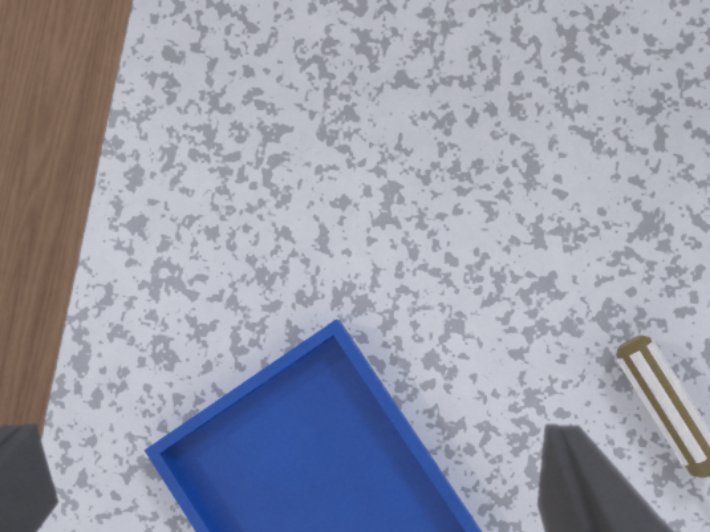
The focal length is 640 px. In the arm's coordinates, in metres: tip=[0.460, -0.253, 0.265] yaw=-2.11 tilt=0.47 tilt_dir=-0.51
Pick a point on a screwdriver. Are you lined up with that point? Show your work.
Screwdriver: at (677, 417)
Spot straight below the gripper: (382, 382)
Error right in the image ≈ 0.153 m
Error up in the image ≈ -0.017 m
Image right, in the arm's axes = (cos(yaw), sin(yaw)) = (cos(-2.11), sin(-2.11)) = (-0.513, -0.858)
Image up, in the arm's axes = (-sin(yaw), cos(yaw)) = (0.858, -0.513)
Move = error right × image right + error up × image up = 0.153 × (-0.513, -0.858) + (-0.017) × (0.858, -0.513) = (-0.093, -0.123) m
New position = tip + move = (0.460, -0.253) + (-0.093, -0.123) = (0.367, -0.376) m
Distance to move = √((-0.093)² + (-0.123)²) = 0.154 m
Lined up (within 0.02 m)? 0.154 ≥ 0.02, so no
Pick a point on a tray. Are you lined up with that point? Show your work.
Tray: at (319, 495)
Spot straight below the gripper: (382, 382)
Error right in the image ≈ -0.035 m
Error up in the image ≈ -0.062 m
Image right, in the arm's axes = (cos(yaw), sin(yaw)) = (cos(-2.11), sin(-2.11)) = (-0.513, -0.858)
Image up, in the arm's axes = (-sin(yaw), cos(yaw)) = (0.858, -0.513)
Move = error right × image right + error up × image up = -0.035 × (-0.513, -0.858) + (-0.062) × (0.858, -0.513) = (-0.035, 0.062) m
New position = tip + move = (0.460, -0.253) + (-0.035, 0.062) = (0.425, -0.191) m
Distance to move = √((-0.035)² + 0.062²) = 0.071 m
Lined up (within 0.02 m)? 0.071 ≥ 0.02, so no
